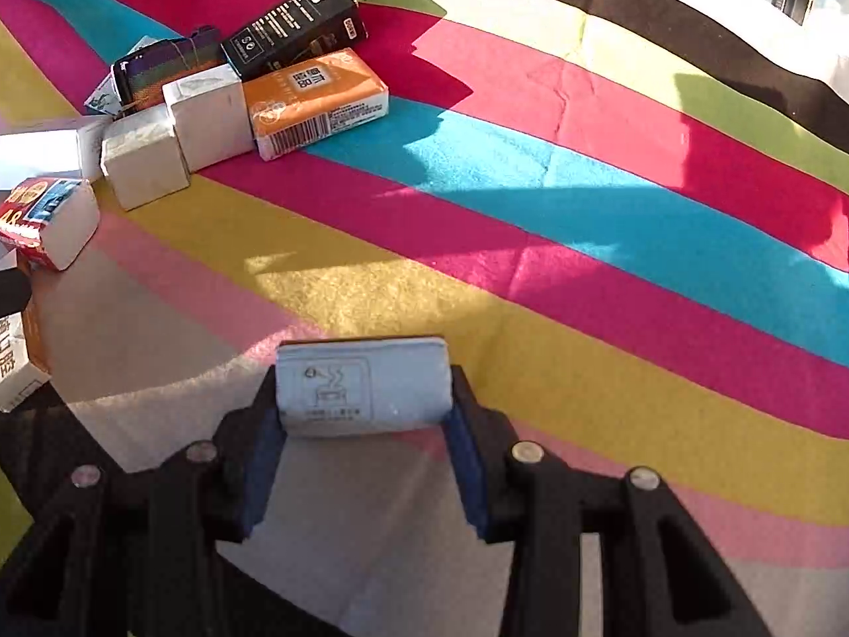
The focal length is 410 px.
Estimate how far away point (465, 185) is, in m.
0.189
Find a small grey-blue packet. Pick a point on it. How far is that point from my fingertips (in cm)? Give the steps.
Where the fingertips would meet: at (370, 385), depth ≈ 12.9 cm
Small grey-blue packet: at (363, 387), depth ≈ 10.0 cm
Forward = object depth − fingertip depth = 10.0 − 12.9 = -2.9 cm
Right of the fingertips ≈ -0.2 cm
Down from the fingertips ≈ -0.8 cm
Total distance = √(forward² + right² + down²) = √((-2.9)² + (-0.2)² + (-0.8)²) = 3.0 cm
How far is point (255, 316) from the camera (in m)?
0.146
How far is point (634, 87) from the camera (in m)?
0.192
